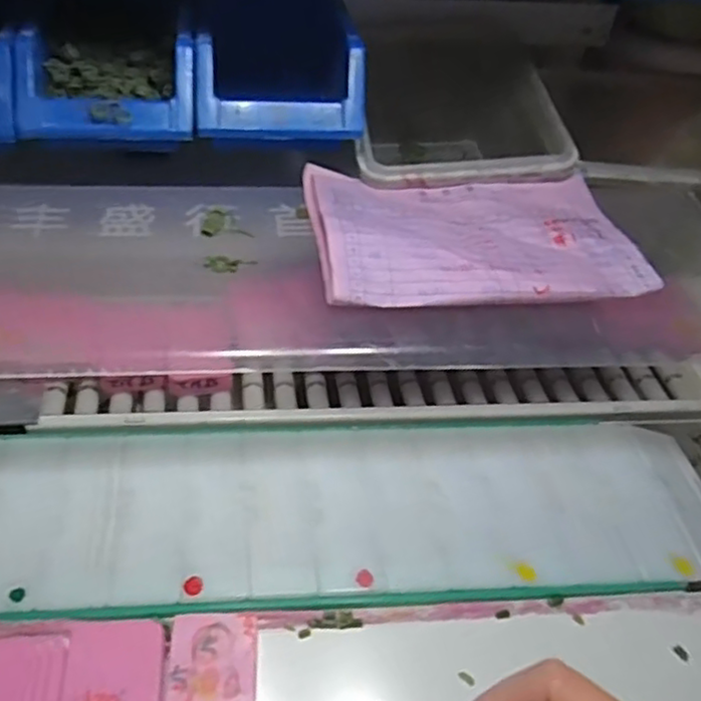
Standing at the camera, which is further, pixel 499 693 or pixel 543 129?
pixel 543 129

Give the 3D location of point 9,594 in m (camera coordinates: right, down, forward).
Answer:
(-0.183, 0.131, 0.366)

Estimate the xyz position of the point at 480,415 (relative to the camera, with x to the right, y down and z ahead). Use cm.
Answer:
(9.0, 4.5, 50.6)

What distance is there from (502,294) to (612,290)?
2.87 inches

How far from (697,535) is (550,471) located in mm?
90

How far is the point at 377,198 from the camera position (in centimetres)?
49.3

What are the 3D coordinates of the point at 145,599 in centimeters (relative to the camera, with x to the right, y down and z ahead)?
(-11.2, 13.4, 37.7)

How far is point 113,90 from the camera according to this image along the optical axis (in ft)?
1.531

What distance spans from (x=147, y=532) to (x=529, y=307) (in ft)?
0.870

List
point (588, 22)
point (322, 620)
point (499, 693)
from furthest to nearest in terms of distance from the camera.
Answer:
point (588, 22) → point (322, 620) → point (499, 693)

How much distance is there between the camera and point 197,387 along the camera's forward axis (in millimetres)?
478

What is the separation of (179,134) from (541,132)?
0.287 metres

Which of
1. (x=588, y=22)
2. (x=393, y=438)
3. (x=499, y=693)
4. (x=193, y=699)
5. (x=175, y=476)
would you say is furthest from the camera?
(x=588, y=22)

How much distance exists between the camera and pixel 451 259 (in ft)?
1.453

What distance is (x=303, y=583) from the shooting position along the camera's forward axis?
39.6 cm

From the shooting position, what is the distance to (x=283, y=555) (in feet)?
1.331

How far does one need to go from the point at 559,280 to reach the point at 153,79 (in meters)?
0.332

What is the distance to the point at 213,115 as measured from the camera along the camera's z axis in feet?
1.576

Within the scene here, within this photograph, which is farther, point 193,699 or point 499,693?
point 193,699

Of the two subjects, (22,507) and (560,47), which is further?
(560,47)

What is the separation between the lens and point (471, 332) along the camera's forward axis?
42.0 centimetres

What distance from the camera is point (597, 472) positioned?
1.584ft

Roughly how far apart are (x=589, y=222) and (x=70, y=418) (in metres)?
0.383
